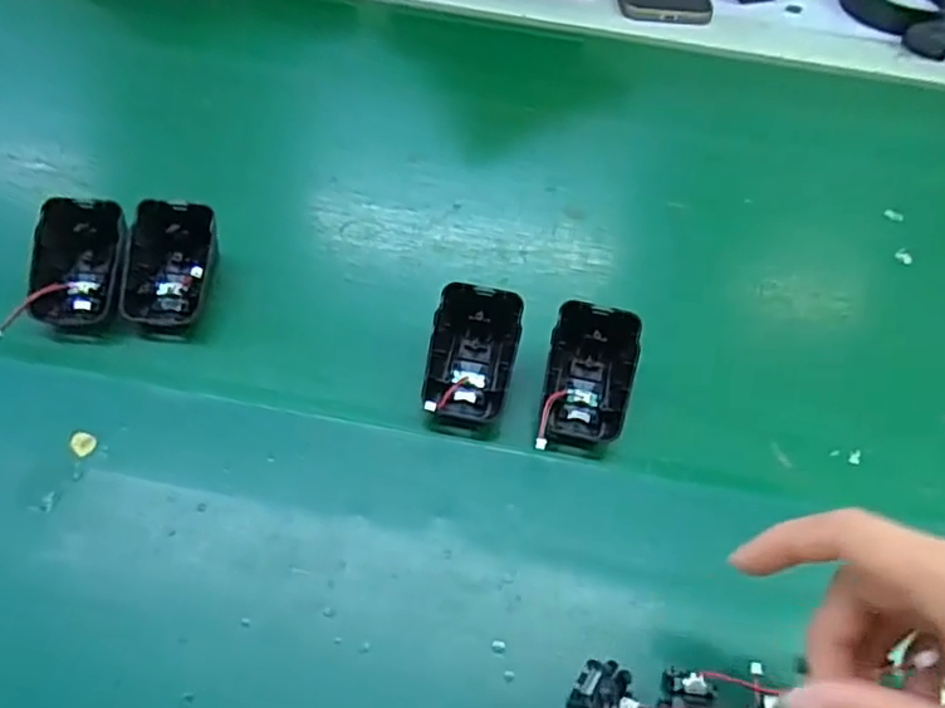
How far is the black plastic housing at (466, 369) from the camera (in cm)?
39.1
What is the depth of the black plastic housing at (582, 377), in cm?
39.1
